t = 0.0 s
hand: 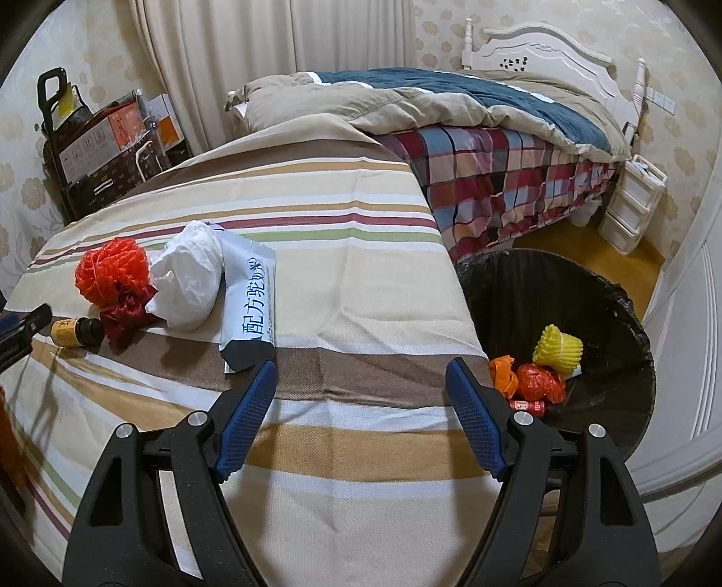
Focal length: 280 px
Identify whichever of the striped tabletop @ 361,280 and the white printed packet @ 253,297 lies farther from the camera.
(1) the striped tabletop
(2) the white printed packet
(1)

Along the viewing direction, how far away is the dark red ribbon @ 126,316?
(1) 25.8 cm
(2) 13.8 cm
(2)

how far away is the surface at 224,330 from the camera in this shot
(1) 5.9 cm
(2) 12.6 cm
(2)

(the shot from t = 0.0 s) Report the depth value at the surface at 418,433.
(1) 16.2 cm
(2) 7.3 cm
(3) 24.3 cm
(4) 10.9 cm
(4)

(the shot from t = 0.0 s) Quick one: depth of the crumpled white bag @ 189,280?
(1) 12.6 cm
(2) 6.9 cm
(1)

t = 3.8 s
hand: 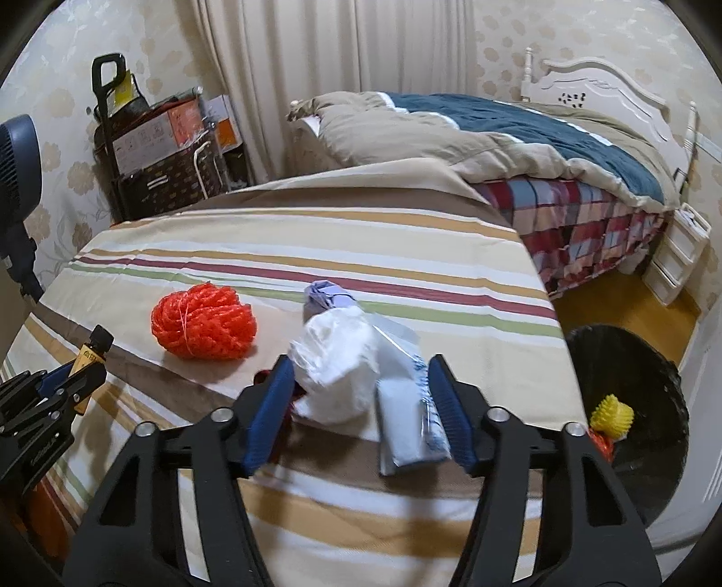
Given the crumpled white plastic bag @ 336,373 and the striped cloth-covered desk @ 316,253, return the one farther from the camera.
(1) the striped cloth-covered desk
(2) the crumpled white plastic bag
(1)

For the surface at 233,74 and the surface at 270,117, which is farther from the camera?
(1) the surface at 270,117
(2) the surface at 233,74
(1)

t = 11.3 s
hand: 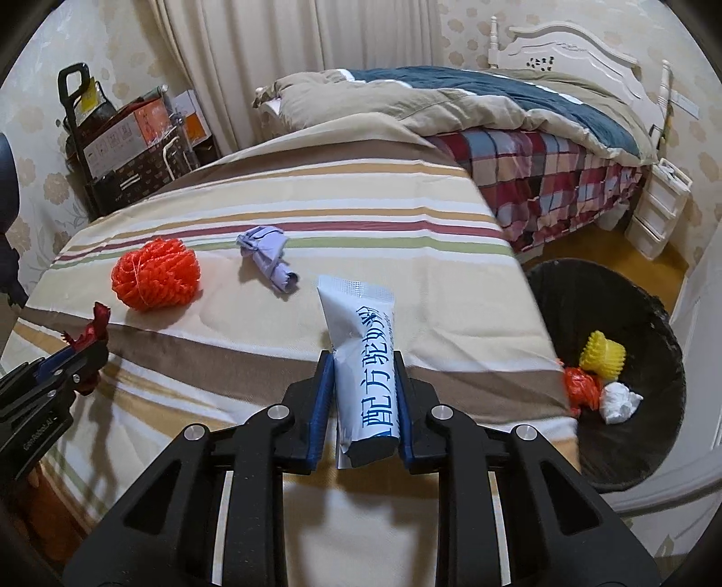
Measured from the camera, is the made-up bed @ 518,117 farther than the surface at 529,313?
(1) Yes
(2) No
(1)

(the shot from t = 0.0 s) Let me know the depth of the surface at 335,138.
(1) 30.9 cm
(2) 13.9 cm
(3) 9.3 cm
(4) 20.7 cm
(1)

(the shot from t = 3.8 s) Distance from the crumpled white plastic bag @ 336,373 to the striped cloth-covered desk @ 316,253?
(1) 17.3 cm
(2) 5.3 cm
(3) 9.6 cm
(1)

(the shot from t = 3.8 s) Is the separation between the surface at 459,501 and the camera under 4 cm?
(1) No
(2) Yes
(1)

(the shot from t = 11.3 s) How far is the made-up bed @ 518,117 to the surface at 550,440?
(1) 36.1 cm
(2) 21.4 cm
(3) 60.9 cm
(3)

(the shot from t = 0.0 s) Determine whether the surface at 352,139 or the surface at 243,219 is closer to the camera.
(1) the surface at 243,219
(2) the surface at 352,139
(1)

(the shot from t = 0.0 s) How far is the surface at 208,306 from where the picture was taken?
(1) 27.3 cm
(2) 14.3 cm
(2)

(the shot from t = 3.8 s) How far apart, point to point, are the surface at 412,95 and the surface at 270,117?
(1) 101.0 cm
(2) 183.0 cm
(1)

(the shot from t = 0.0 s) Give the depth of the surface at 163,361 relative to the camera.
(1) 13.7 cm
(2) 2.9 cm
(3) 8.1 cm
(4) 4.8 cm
(1)

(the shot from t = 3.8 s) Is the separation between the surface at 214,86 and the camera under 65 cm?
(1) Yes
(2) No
(2)

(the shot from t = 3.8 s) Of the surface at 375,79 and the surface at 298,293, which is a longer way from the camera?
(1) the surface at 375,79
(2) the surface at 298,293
(1)

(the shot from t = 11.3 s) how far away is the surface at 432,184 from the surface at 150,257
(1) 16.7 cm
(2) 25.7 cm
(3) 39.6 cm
(2)

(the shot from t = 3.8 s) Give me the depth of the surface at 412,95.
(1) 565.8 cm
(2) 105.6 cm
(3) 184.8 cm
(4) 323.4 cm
(2)

